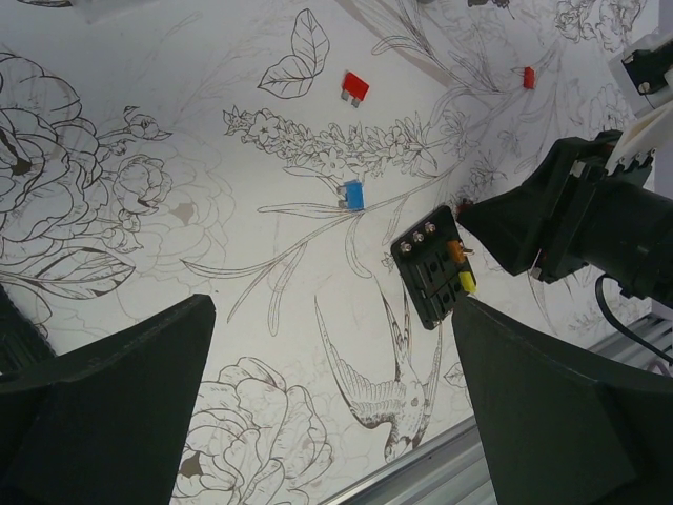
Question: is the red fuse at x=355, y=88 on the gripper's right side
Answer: Yes.

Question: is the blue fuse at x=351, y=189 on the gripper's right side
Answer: Yes.

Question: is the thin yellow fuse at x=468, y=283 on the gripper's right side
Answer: Yes.

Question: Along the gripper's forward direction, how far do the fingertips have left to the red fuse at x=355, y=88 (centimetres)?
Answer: 19.3 cm more.

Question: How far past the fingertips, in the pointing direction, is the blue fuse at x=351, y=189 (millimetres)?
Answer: Around 143 mm to go.

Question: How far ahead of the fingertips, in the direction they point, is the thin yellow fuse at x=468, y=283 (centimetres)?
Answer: Looks like 11.4 cm.

